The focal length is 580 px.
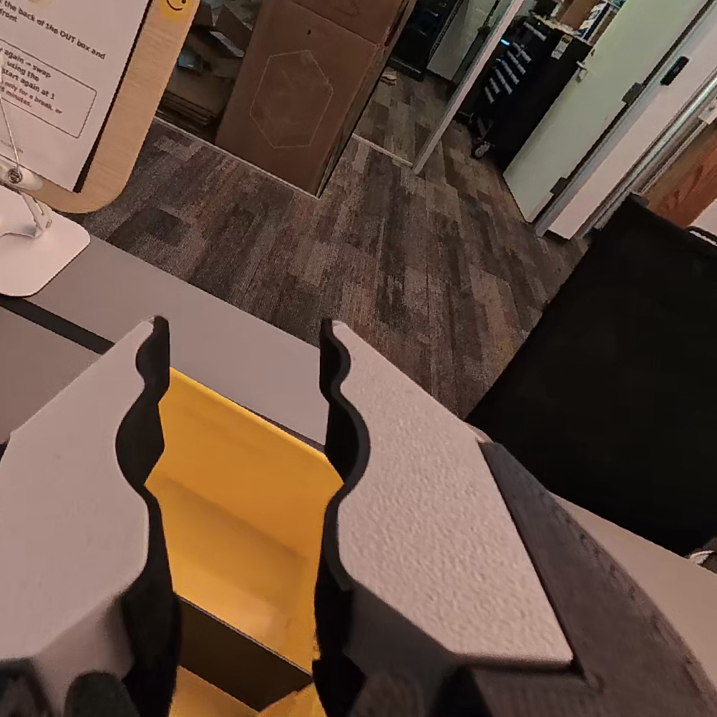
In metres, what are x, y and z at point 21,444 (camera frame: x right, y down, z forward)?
(-0.054, 0.014, 0.083)

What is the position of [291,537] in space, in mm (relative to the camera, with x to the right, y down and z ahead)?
(-61, 151, 477)

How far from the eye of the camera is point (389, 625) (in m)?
0.07

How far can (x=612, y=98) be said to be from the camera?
13.346 feet

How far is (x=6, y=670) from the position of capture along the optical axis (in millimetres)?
55

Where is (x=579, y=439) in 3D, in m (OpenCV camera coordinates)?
(0.310, 0.123, 0.927)

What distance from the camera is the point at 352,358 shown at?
0.377 ft

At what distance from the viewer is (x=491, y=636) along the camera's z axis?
6.8 cm

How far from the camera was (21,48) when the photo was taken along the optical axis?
1.363ft

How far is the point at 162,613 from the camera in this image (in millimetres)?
74

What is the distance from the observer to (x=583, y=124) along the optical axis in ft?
13.97

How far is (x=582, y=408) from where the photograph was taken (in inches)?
35.81
